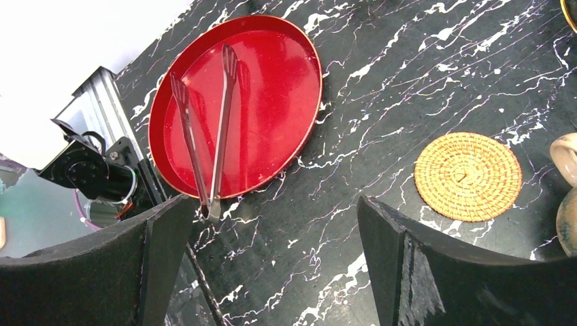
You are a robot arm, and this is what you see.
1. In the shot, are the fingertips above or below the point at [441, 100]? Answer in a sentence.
In the shot, the fingertips are below the point at [441, 100].
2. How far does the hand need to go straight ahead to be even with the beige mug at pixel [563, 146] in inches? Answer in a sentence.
Looking down the gripper's axis, the fingertips are behind the beige mug at pixel [563, 146] by 3.1 inches.
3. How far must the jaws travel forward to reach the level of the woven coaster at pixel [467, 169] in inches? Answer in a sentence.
Counting only the direction the gripper points, the woven coaster is ahead of the jaw tips by 4.4 inches.
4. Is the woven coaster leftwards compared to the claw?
No.
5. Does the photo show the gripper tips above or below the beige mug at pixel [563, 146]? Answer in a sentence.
The gripper tips appear below the beige mug at pixel [563, 146] in the photo.
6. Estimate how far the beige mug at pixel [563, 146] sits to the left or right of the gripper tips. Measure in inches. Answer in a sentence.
Seen from the wrist camera, the beige mug at pixel [563, 146] is offset from the fingertips by 9.2 inches right.
